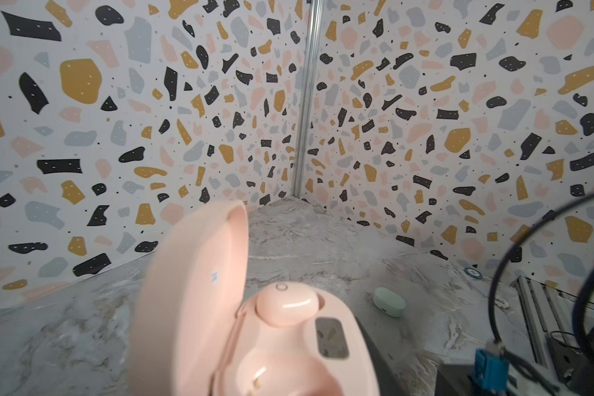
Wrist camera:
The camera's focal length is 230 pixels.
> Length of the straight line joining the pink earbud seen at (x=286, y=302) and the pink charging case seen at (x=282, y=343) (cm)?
1.2 centimetres
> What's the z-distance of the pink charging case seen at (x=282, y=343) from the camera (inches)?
2.8 inches
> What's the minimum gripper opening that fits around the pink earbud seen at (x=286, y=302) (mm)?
14 millimetres
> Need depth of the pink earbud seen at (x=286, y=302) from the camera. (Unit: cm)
7.9 centimetres
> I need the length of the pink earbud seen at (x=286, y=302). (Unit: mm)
22 millimetres
